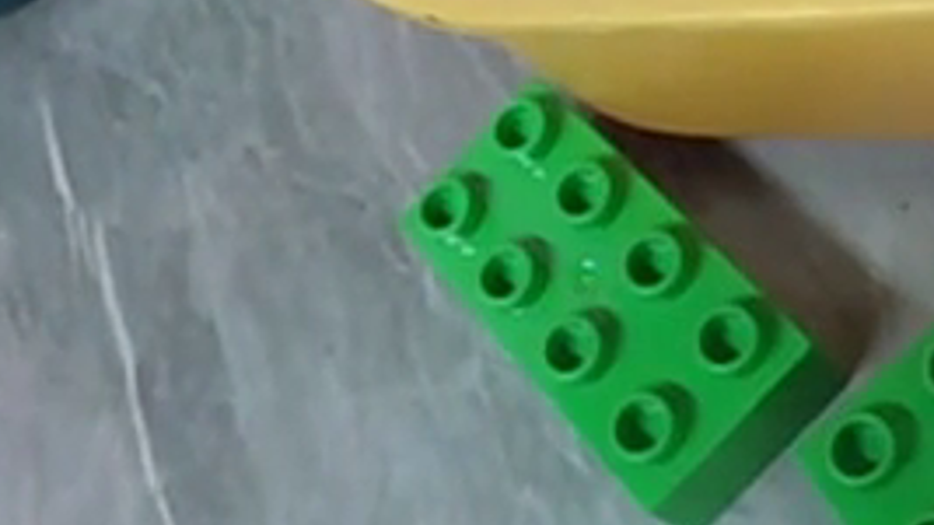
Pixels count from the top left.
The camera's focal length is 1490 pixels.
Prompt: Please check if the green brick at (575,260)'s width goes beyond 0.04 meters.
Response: Nope

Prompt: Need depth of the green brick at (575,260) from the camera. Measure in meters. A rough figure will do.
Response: ~0.21 meters

